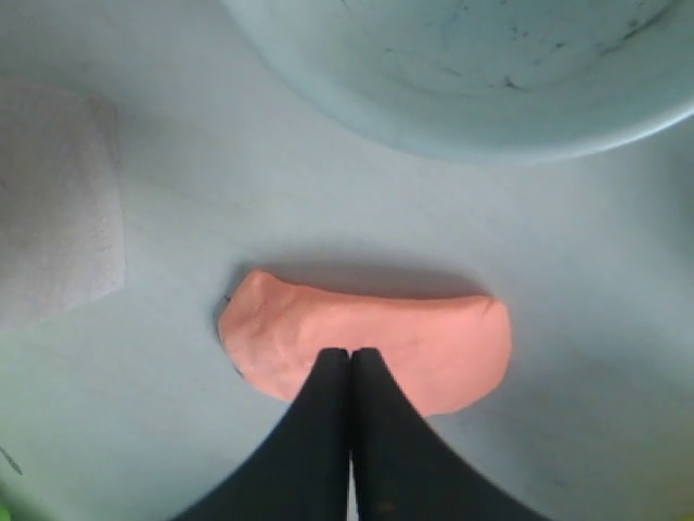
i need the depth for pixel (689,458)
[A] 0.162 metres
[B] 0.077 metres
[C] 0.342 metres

[A] 0.162 metres

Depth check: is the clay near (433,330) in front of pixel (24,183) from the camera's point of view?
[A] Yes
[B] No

[B] No

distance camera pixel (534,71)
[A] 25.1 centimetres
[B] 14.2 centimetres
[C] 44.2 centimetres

[B] 14.2 centimetres

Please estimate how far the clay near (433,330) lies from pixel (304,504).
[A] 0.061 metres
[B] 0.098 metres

[B] 0.098 metres

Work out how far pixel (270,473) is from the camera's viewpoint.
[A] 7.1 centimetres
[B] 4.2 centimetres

[A] 7.1 centimetres

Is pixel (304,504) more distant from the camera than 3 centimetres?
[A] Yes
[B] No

[A] Yes

